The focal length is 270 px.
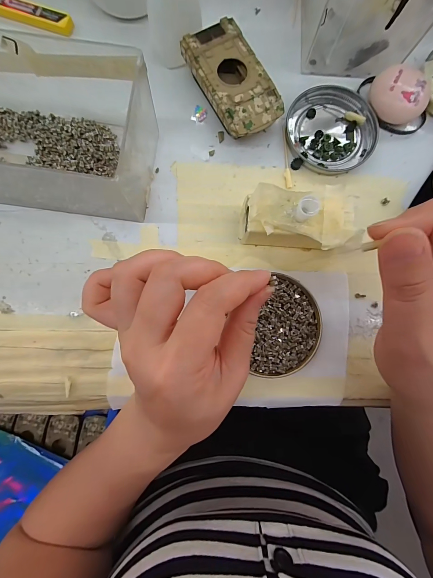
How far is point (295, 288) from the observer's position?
0.22 m

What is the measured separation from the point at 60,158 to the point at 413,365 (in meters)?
0.28

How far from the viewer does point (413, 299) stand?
11.7 centimetres

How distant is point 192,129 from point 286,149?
0.09 metres

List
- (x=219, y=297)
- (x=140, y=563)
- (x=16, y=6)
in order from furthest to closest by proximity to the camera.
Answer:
(x=16, y=6) → (x=140, y=563) → (x=219, y=297)

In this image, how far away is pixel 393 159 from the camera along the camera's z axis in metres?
0.24

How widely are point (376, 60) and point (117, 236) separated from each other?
28.8 centimetres

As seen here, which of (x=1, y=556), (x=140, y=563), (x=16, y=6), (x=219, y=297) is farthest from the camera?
(x=16, y=6)

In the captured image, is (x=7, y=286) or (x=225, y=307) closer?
(x=225, y=307)

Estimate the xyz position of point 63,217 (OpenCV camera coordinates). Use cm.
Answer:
(-12.8, -6.0, 22.5)

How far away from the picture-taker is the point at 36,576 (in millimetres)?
196

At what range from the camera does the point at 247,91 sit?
0.22m

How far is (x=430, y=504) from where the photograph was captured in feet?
0.72

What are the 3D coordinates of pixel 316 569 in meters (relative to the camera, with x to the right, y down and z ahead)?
(0.063, 0.175, 0.168)

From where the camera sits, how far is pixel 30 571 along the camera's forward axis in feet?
0.65

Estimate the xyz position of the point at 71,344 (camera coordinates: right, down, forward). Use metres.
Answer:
(-0.113, 0.043, 0.209)

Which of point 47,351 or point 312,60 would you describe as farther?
point 312,60

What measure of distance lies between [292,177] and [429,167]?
0.12 meters

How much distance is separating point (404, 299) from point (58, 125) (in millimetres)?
282

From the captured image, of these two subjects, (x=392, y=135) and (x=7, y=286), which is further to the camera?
(x=392, y=135)

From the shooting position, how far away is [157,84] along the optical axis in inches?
9.74

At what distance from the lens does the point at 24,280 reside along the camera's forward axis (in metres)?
0.22

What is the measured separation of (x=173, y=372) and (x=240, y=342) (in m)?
0.05
